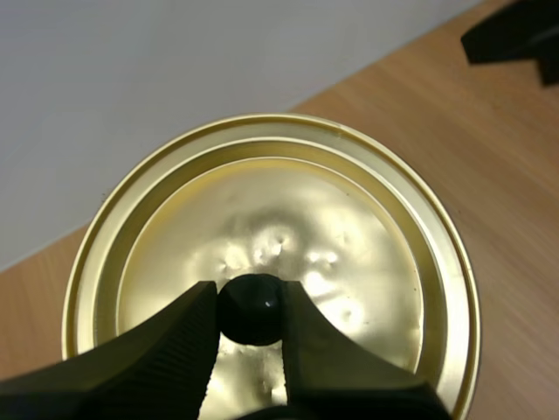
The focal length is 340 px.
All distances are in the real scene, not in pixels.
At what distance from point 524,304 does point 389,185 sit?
10.49 inches

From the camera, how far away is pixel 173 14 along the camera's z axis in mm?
292

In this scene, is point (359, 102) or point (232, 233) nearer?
point (232, 233)

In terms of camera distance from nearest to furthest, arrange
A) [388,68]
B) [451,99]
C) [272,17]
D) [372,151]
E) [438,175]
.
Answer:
[372,151]
[272,17]
[438,175]
[451,99]
[388,68]

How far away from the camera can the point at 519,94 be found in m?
0.450

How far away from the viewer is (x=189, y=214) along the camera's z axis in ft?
0.554

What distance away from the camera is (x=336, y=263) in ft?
0.522

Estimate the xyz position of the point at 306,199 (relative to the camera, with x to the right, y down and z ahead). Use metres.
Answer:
(0.010, -0.005, 0.167)

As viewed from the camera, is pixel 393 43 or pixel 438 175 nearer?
pixel 438 175

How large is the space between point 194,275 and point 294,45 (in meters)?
0.329

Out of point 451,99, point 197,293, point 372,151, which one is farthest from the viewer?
point 451,99

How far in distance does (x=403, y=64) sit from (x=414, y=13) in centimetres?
6.8

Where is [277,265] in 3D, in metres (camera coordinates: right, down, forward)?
(-0.004, 0.027, 0.161)

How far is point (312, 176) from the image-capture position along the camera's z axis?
16.9 cm

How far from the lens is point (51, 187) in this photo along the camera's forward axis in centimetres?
34.8

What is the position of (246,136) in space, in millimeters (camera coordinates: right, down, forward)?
(-19, -36, 166)

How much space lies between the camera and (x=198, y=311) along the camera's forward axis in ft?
0.340

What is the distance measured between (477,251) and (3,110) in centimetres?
45.0

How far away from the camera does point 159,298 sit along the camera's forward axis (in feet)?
0.525

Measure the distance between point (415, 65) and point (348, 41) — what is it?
119mm

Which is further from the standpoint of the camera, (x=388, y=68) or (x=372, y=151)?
(x=388, y=68)

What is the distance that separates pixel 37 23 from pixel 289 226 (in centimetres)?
24.0

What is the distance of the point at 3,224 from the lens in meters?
0.347
